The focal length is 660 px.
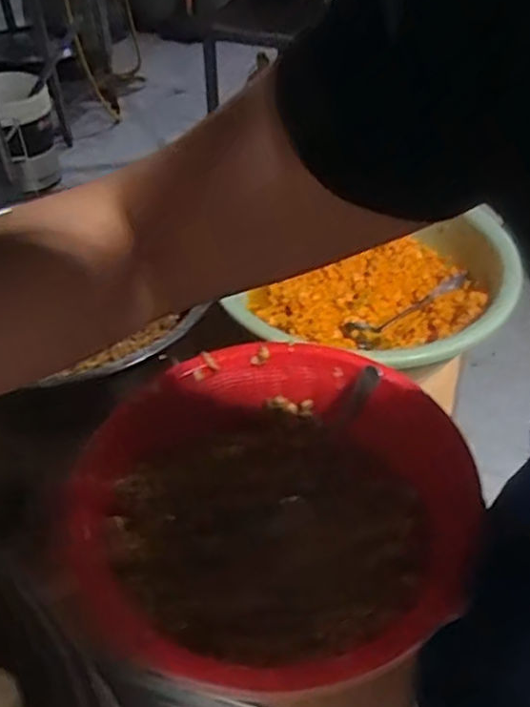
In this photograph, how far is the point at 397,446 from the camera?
23.43 inches

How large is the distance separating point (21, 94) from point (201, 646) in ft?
7.448

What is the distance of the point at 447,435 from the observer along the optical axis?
57.5cm

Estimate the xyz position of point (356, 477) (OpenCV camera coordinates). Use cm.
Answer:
(8.4, 11.4, 59.8)

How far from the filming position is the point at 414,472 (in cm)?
57.8

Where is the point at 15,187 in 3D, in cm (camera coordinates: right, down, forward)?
(-88.2, -58.5, 240.8)

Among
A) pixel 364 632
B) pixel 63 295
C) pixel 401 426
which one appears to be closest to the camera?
pixel 63 295

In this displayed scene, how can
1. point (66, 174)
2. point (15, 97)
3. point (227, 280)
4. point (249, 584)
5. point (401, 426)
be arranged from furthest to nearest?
1. point (66, 174)
2. point (15, 97)
3. point (401, 426)
4. point (249, 584)
5. point (227, 280)

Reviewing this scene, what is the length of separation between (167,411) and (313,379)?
5.80 inches

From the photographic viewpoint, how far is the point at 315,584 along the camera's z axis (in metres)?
0.522

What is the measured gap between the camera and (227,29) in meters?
1.872

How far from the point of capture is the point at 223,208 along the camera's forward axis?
0.950 feet

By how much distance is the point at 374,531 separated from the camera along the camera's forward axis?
1.811 ft

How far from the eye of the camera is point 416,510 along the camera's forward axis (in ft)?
1.832

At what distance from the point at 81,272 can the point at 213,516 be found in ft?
1.147

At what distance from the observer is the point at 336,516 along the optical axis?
0.577 metres

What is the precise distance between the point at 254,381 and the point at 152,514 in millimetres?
164

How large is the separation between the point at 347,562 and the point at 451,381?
1.025 ft

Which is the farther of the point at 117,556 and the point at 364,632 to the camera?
the point at 117,556

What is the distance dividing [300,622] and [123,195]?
1.138ft

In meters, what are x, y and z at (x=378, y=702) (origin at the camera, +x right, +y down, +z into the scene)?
(0.093, 0.285, 0.519)

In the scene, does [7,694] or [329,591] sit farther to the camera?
[329,591]
